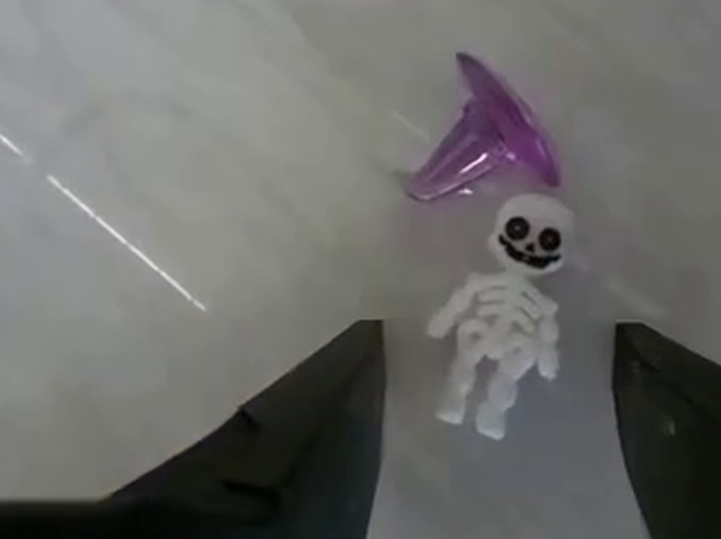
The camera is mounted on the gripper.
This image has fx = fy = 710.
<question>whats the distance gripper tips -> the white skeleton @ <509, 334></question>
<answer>1.7 cm</answer>
